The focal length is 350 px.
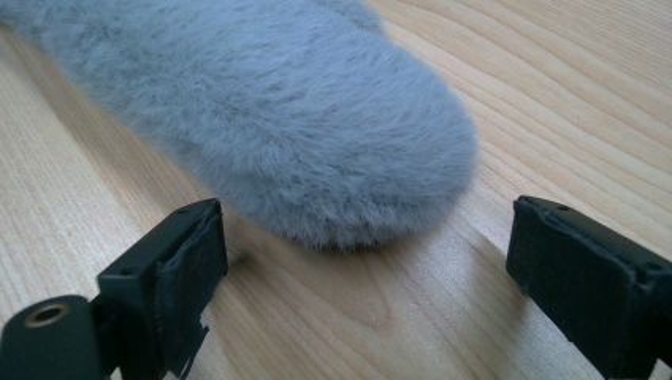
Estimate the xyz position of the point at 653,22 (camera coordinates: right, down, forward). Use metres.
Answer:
(0.141, -0.074, 0.153)

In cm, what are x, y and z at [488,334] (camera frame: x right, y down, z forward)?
(4.1, 3.9, 9.1)

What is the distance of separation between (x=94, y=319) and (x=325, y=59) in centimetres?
8.0

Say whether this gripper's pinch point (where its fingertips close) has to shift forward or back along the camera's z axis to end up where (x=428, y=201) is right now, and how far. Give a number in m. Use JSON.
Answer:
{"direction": "back", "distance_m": 0.024}

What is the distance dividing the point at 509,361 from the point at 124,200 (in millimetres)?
122

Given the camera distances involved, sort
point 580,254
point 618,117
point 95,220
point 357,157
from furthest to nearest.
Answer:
point 618,117 → point 95,220 → point 357,157 → point 580,254

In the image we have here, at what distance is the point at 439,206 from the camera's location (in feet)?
0.273

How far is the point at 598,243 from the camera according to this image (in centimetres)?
6.2

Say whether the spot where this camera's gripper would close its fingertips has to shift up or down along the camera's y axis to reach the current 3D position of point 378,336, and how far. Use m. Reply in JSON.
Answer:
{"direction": "down", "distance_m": 0.032}

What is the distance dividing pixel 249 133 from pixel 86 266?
64 millimetres

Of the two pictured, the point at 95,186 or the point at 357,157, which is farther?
the point at 95,186

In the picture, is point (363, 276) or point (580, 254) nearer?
point (580, 254)

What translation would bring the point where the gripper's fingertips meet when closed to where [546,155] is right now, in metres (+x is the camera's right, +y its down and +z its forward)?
(0.064, -0.018, 0.006)

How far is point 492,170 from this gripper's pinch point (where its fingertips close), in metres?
0.046

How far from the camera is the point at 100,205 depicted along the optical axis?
0.359ft

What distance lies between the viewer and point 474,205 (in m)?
0.109

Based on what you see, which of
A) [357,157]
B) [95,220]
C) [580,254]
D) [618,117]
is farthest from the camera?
[618,117]

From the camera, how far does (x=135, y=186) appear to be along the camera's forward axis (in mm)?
113

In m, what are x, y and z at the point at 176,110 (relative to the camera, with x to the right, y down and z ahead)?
(-0.043, -0.021, 0.092)

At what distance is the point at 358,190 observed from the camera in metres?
0.084

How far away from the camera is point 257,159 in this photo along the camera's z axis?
0.087m

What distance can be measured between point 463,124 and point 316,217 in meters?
0.045

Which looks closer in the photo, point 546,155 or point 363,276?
point 363,276

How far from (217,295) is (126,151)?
0.209 feet

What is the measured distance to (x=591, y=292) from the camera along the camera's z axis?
6.1 centimetres

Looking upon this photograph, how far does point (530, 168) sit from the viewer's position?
11.6cm
